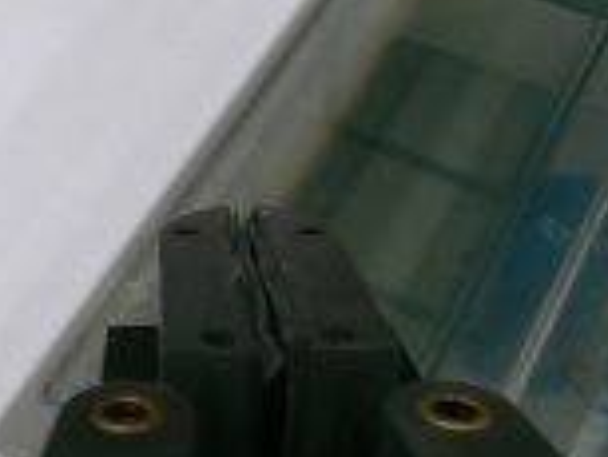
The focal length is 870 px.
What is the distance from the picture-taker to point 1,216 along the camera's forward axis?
10.65 inches

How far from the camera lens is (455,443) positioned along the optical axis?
0.234 ft

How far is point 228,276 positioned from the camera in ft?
0.32

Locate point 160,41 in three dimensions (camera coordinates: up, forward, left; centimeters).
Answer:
(6.7, 30.9, 5.2)

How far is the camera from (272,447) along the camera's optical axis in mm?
86

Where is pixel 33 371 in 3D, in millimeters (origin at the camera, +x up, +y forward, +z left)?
(-42, 242, 79)

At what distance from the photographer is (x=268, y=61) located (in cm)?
30.1

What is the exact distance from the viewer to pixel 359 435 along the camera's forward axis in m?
0.08

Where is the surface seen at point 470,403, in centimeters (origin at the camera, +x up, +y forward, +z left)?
(-1.5, 7.8, -1.4)

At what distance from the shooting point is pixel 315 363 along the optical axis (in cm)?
8.2

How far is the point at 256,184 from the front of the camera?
0.27 m

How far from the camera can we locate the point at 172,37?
31.0 centimetres

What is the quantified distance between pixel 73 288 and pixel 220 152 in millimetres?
65
